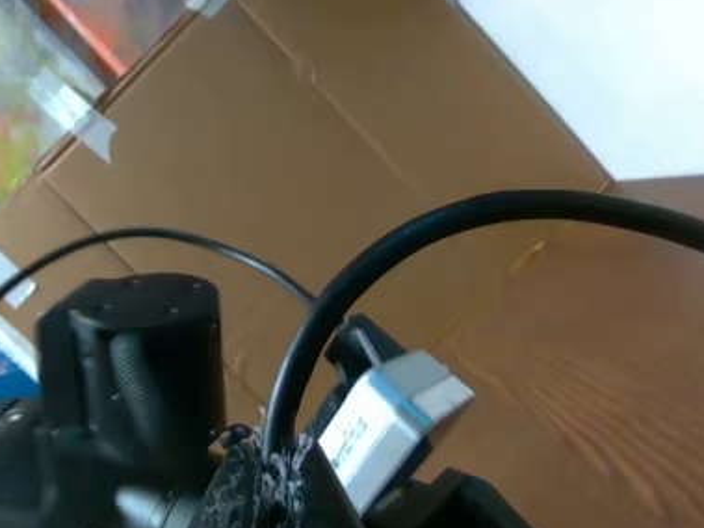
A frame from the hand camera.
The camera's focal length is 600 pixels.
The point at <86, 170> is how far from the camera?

33.2 in

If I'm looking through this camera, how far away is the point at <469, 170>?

36.3 in

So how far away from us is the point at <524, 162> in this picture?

36.7 in

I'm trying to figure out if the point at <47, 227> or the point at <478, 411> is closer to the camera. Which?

the point at <478, 411>

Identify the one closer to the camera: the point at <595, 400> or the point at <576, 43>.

the point at <595, 400>

